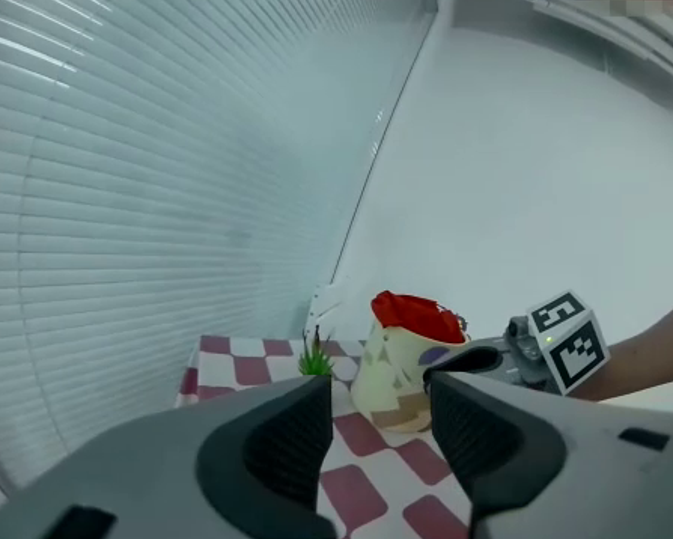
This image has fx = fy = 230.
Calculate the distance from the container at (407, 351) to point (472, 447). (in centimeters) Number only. 27.5
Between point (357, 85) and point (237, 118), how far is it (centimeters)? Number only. 47.5
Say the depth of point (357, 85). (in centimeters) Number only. 62.7
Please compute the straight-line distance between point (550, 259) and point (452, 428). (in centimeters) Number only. 91.5
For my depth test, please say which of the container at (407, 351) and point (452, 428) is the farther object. container at (407, 351)
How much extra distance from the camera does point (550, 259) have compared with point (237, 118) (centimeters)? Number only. 22.4
